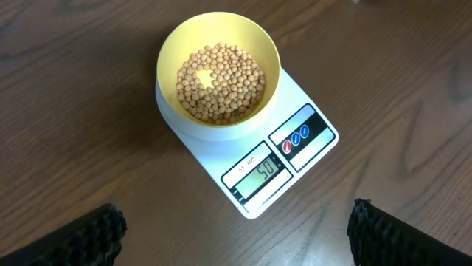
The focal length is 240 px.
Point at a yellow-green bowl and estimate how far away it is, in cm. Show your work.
Pixel: (214, 28)
Edges: (157, 69), (279, 69)
Size in the image = 279 − 157 = 122 px
Physical size ≈ 11.9 cm
Distance from the camera = focal length × physical size ÷ size in the image = 240 × 11.9 ÷ 122 = 23.4 cm
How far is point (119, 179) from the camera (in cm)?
28.4
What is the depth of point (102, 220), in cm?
8.2
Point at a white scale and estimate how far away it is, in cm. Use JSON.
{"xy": [256, 163], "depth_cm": 27.6}
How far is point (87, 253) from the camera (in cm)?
7.6
